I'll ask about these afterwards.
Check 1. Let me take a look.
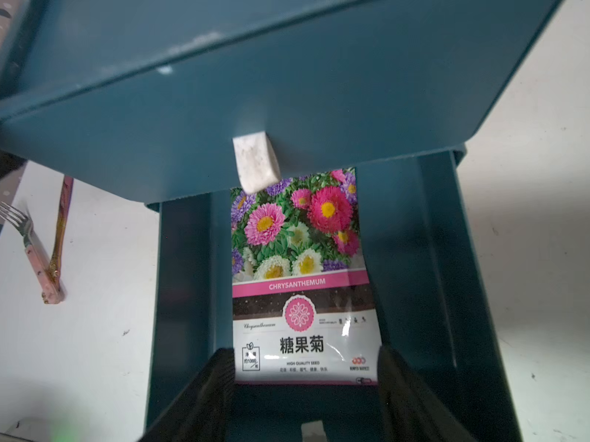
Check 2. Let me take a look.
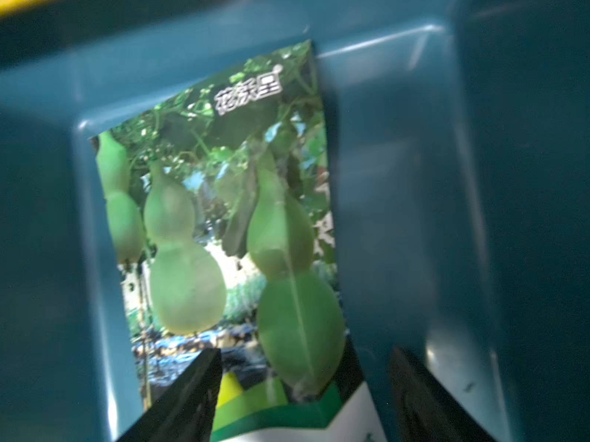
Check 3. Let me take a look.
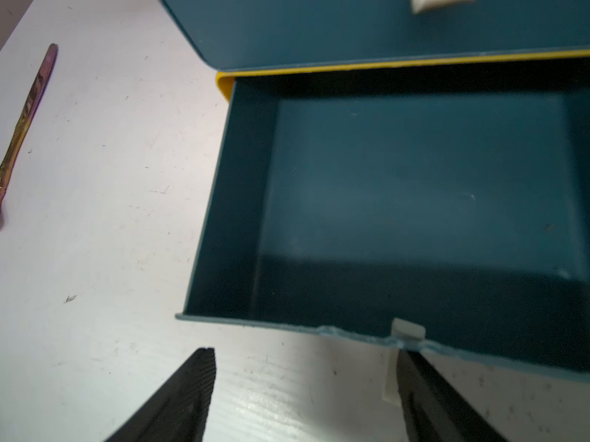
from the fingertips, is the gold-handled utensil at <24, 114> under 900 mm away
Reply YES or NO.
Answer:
YES
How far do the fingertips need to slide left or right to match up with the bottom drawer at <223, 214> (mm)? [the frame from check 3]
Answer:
41 to the left
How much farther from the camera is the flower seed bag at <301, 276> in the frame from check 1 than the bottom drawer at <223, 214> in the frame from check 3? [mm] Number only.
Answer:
50
